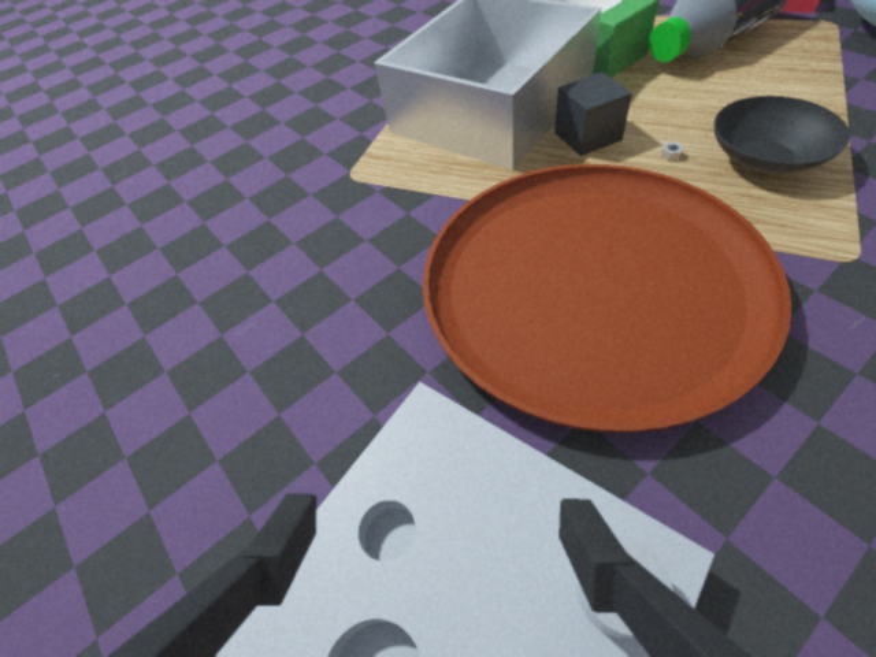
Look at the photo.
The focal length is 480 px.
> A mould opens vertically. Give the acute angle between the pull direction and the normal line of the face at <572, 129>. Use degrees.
90
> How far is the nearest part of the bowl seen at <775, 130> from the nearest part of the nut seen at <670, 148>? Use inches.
0.8
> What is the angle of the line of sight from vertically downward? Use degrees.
37
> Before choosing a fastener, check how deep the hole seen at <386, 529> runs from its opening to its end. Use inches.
0.5
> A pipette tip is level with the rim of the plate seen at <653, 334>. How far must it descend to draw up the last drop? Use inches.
0.5
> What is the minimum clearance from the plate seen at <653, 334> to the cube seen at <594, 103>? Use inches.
1.3
